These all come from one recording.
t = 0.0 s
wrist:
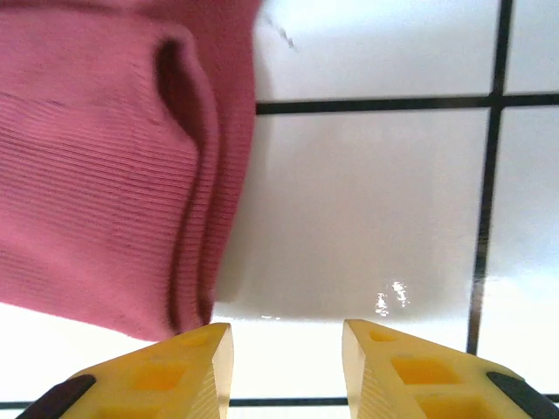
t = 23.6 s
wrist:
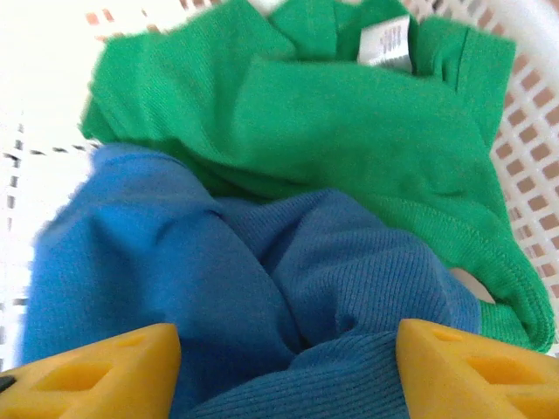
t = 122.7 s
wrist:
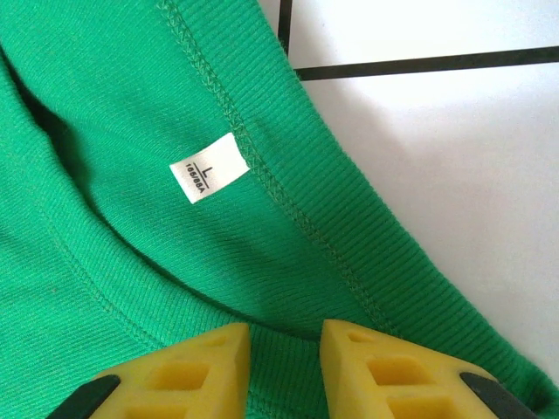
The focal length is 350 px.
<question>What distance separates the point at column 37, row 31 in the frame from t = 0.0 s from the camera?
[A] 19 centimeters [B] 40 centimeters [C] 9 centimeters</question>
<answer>C</answer>
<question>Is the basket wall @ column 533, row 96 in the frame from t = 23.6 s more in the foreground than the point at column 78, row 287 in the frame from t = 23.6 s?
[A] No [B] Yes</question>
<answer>A</answer>
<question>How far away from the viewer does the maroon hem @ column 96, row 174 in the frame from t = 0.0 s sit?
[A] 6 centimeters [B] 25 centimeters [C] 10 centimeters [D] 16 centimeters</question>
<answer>C</answer>
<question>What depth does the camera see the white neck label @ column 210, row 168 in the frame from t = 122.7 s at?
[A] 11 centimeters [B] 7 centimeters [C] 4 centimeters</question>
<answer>A</answer>
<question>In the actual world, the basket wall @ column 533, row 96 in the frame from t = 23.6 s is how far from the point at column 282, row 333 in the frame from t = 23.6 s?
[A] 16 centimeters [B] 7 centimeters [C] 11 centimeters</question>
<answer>A</answer>
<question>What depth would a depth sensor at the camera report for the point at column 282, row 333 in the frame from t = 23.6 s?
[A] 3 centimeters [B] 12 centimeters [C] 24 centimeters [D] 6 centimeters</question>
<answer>B</answer>
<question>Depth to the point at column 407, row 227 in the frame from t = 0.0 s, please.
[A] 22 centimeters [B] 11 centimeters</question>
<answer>B</answer>
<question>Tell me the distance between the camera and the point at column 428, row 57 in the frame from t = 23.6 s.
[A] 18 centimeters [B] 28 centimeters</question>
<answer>A</answer>
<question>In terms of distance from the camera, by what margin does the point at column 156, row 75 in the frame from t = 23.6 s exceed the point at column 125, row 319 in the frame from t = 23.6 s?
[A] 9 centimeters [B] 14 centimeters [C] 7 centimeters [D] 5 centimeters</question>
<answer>C</answer>
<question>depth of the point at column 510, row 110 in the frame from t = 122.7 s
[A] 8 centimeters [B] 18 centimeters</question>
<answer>A</answer>
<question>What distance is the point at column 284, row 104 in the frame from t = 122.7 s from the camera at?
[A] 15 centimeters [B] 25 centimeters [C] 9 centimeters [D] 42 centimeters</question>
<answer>C</answer>
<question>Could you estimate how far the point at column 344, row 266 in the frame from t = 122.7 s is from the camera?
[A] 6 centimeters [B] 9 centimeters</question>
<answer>B</answer>
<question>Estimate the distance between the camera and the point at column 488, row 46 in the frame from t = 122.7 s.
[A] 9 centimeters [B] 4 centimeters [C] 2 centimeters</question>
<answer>A</answer>
